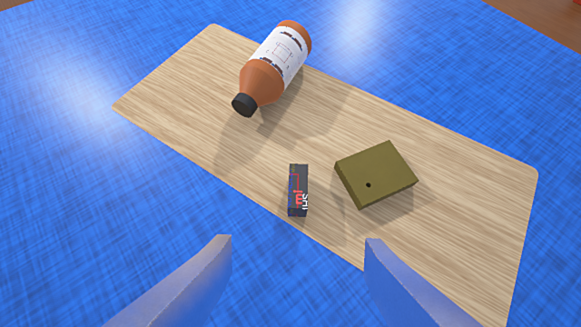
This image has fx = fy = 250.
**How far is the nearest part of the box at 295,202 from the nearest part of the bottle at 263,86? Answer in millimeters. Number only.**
82

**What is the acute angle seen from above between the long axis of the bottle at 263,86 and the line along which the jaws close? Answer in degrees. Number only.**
65

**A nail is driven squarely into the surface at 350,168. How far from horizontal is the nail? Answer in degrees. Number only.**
90

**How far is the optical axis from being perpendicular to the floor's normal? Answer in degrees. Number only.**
63

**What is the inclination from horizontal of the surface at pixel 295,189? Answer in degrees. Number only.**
0

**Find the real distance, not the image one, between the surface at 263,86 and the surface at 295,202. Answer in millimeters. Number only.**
146

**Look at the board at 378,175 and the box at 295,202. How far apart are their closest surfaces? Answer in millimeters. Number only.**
35

